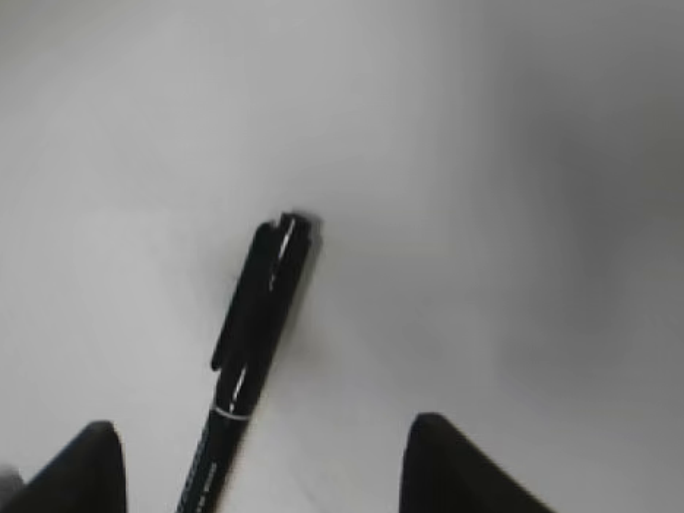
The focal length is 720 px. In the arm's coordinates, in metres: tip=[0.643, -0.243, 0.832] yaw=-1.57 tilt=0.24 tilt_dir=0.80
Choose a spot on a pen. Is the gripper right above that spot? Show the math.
Pen: at (279, 247)
Going straight down, the gripper lands at: (299, 372)
Gap right in the image: about -0.004 m
Gap up in the image: about 0.030 m
Image right, in the arm's axes = (cos(yaw), sin(yaw)) = (cos(-1.57), sin(-1.57)) = (0.001, -1.000)
Image up, in the arm's axes = (-sin(yaw), cos(yaw)) = (1.000, 0.001)
Move = gap right * image right + gap up * image up = -0.004 * (0.001, -1.000) + 0.030 * (1.000, 0.001) = (0.030, 0.004) m
New position = tip + move = (0.643, -0.243) + (0.030, 0.004) = (0.673, -0.239) m
Distance to move = sqrt(0.030^2 + 0.004^2) = 0.030 m
Lined up (within 0.02 m)? 0.030 >= 0.02, so no
